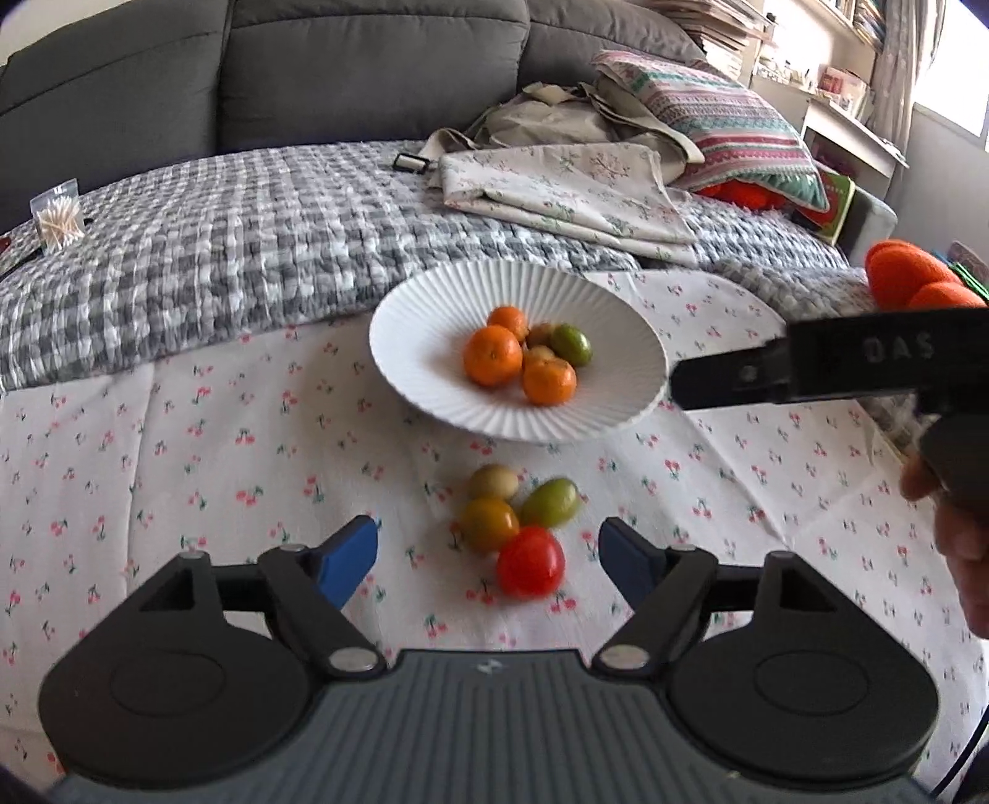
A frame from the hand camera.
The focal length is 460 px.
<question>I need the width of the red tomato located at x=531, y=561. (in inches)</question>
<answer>Somewhere near 1.4 inches.</answer>
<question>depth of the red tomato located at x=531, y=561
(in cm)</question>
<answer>That's 21.7 centimeters.</answer>
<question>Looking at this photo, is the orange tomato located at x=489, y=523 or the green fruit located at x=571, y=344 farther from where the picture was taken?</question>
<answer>The green fruit.</answer>
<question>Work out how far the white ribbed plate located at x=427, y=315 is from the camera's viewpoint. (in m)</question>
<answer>About 0.355 meters from the camera.</answer>
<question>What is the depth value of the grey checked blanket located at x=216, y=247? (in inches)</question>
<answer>13.5 inches from the camera.</answer>
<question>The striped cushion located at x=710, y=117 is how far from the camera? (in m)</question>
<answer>Roughly 0.559 meters from the viewpoint.</answer>
